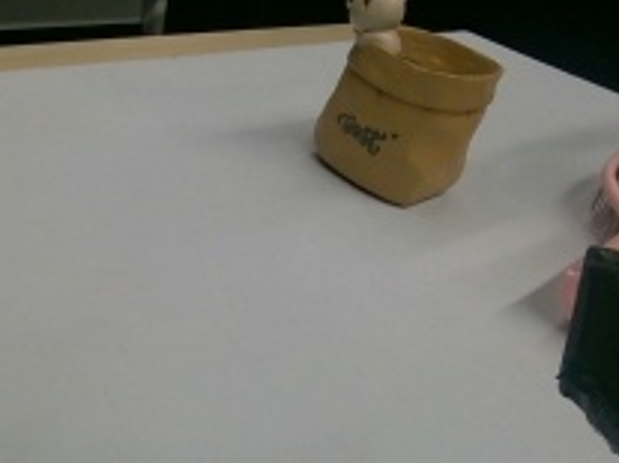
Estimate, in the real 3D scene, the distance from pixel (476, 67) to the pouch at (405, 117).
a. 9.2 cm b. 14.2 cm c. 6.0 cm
c
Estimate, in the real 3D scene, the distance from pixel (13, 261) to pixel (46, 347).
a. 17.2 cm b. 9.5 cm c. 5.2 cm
c
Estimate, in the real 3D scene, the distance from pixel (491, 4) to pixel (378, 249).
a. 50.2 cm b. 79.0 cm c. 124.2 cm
c
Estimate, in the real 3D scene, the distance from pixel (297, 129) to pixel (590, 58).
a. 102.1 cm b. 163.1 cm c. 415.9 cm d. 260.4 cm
a
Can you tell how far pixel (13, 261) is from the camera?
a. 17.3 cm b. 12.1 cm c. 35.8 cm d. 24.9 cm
d
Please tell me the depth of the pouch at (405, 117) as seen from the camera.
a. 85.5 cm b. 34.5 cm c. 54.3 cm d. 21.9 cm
b
